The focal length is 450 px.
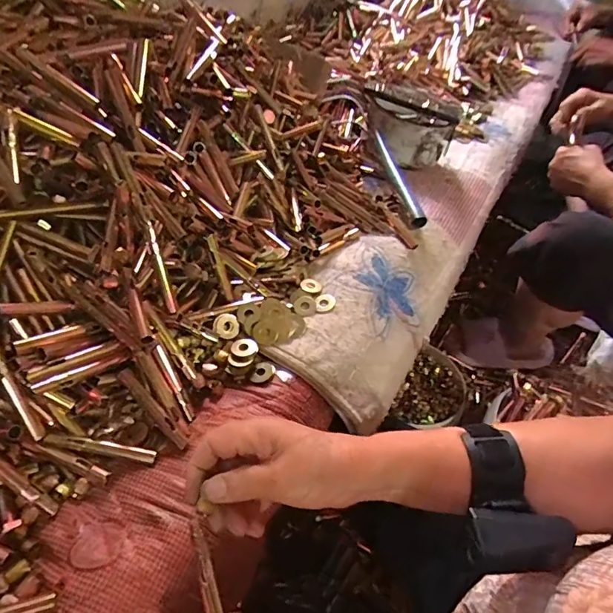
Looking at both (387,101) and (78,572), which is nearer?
(78,572)

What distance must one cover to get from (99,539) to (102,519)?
0.052 feet

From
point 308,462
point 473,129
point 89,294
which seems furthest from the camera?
point 473,129

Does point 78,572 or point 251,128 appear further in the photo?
point 251,128

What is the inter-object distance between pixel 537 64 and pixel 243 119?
1.09m

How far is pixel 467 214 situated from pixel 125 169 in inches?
20.28

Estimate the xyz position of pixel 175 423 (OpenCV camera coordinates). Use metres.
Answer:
(-0.112, 0.100, 0.382)

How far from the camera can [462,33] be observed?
107.1cm

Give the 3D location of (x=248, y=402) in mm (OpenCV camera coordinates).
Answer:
(-53, 89, 416)

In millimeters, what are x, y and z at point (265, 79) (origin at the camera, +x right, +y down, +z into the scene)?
(-56, -307, 605)

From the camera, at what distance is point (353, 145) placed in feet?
2.62

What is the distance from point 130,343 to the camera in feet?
1.27

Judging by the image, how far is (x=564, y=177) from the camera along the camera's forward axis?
2.464 ft

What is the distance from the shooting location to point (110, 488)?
1.150 feet

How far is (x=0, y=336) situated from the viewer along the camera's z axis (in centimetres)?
36.1

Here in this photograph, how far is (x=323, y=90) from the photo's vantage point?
32.63 inches

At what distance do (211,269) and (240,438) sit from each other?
21.2cm

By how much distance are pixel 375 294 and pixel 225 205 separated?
196 millimetres

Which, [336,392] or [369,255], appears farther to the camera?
[369,255]

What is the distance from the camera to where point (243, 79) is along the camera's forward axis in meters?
0.58

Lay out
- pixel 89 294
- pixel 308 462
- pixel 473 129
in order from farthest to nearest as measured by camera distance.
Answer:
1. pixel 473 129
2. pixel 89 294
3. pixel 308 462

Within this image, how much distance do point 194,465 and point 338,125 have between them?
0.67m

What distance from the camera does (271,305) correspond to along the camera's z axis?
46.5 centimetres
